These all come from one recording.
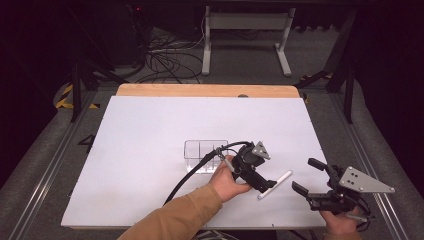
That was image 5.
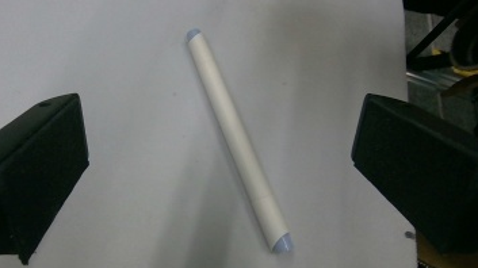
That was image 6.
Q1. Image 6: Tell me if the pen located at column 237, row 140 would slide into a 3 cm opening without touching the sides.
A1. yes

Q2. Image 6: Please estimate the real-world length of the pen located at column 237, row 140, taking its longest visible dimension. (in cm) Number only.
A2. 15.2

